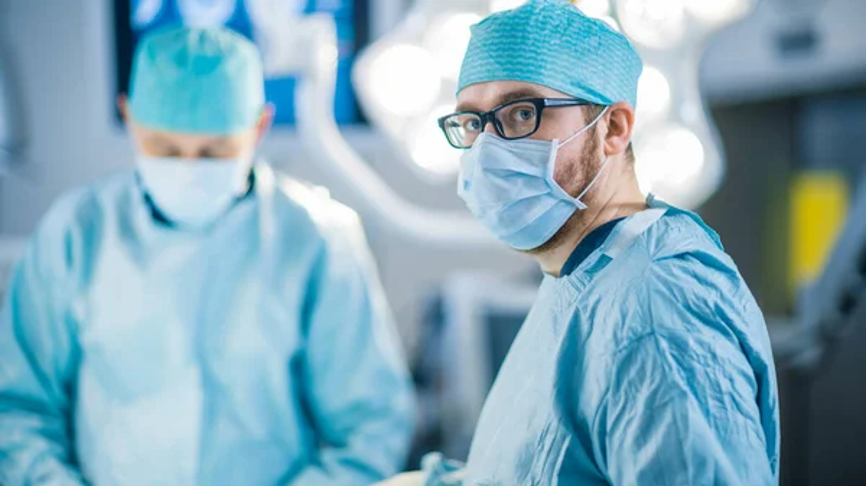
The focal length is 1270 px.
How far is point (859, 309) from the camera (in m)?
2.396
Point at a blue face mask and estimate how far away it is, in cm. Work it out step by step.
Pixel: (518, 188)
Edge pixels: (461, 166), (582, 209)
Span in pixels = √((582 − 461)² + (209 − 166)²) = 128 px
Physical span ≈ 13.8 cm
Depth = focal length × physical span / span in pixels = 1270 × 13.8 / 128 = 136.9 cm
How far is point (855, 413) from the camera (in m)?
2.486
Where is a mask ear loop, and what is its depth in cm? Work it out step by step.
Pixel: (595, 178)
Edge pixels: (572, 199), (605, 107)
Span in pixels = √((605 − 572)² + (199 − 107)²) = 98 px
Physical span ≈ 10.4 cm
Depth = focal length × physical span / span in pixels = 1270 × 10.4 / 98 = 134.8 cm
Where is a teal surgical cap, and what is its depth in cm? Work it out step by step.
Pixel: (197, 82)
Edge pixels: (132, 80), (263, 85)
Span in pixels = √((263 − 132)² + (85 − 80)²) = 131 px
Physical span ≈ 17.9 cm
Depth = focal length × physical span / span in pixels = 1270 × 17.9 / 131 = 173.5 cm
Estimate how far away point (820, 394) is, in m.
2.495
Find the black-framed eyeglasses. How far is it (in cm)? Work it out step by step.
Pixel: (501, 120)
Edge pixels: (443, 131), (591, 103)
Span in pixels = √((591 − 443)² + (131 − 103)²) = 151 px
Physical span ≈ 15.9 cm
Depth = focal length × physical span / span in pixels = 1270 × 15.9 / 151 = 133.7 cm
